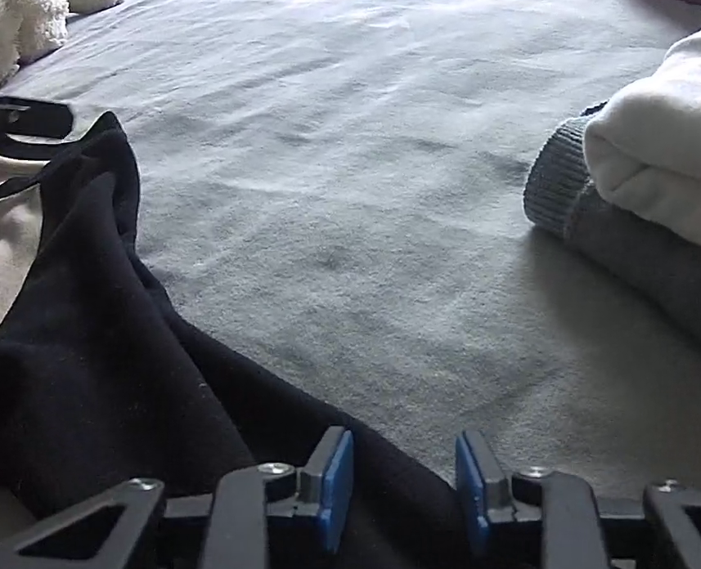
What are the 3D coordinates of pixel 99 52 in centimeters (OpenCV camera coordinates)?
(-22.8, -20.7, 48.6)

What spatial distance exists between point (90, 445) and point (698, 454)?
164mm

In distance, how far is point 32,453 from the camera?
14.3 cm

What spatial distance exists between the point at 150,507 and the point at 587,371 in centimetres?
13.7

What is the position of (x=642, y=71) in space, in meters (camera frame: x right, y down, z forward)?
(0.187, -0.141, 0.347)

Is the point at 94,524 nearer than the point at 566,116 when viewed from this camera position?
Yes

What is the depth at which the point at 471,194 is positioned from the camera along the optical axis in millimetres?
249

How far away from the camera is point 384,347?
0.190 m

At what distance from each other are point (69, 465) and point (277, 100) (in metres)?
0.262

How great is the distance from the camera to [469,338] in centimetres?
18.9

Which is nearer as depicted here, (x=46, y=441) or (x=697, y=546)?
(x=697, y=546)

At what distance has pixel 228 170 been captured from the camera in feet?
0.946

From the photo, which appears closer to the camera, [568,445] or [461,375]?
[568,445]

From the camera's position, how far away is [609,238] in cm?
19.0

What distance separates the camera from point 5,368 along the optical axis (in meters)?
0.151

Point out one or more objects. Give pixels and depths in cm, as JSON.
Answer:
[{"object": "black sleeve", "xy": [139, 377], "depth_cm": 15.3}]

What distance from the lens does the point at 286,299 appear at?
0.212 m

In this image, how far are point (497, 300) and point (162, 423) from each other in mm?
116
